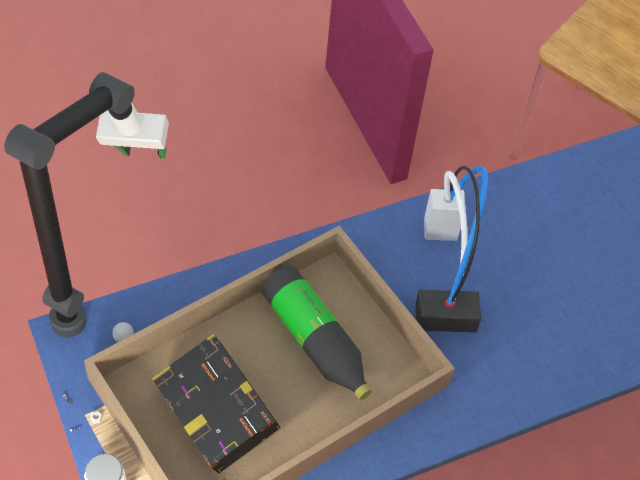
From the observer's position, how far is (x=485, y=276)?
2.533 metres

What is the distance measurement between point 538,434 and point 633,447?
251mm

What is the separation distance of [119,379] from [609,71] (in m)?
1.652

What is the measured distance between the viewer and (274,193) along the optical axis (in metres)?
3.497

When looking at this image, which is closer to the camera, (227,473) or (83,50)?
(227,473)

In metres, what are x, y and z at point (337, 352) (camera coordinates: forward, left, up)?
(2.306, -0.034, -0.219)

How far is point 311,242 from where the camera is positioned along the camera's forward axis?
2.464 metres

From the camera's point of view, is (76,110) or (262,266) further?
(262,266)

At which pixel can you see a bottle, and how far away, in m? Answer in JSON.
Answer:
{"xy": [316, 329], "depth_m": 2.333}

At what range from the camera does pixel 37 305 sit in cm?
323.7

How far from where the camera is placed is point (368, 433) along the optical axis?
2302 millimetres

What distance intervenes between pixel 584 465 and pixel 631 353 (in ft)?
2.347

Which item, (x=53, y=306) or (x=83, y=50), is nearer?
(x=53, y=306)

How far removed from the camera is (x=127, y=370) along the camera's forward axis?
2.353m

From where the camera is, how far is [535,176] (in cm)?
269.2

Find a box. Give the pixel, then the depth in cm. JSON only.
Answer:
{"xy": [216, 404], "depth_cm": 223.8}

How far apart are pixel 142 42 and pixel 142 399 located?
177.0 cm

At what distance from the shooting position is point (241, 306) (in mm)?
2451

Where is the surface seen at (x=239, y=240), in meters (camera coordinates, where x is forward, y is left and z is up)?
(3.396, 0.231, -0.001)
